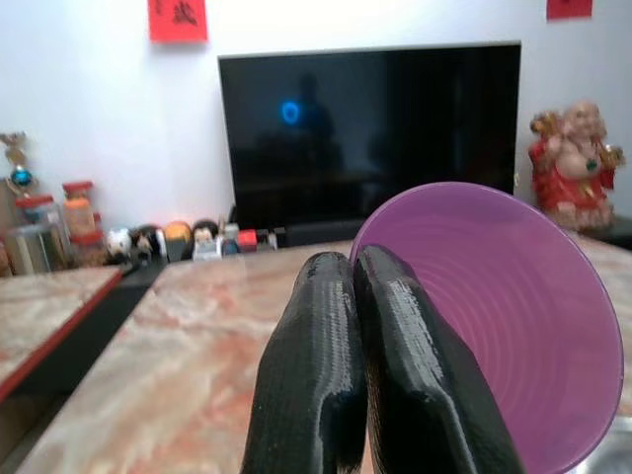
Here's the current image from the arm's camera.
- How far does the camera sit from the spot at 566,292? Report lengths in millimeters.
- approx. 125 millimeters
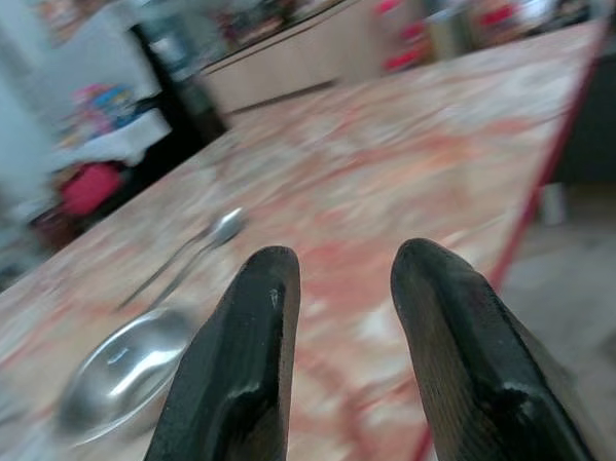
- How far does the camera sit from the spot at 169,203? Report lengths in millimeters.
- approx. 791 millimeters
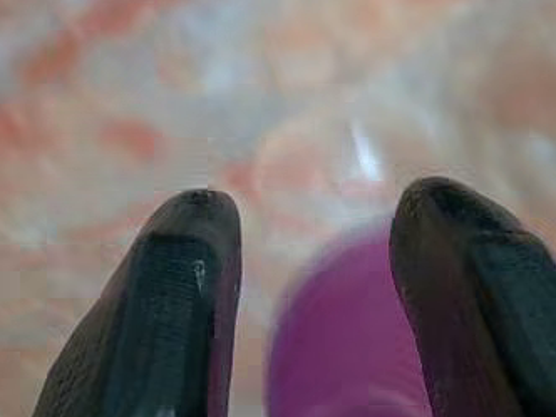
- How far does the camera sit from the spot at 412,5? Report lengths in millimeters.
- approx. 330 millimeters
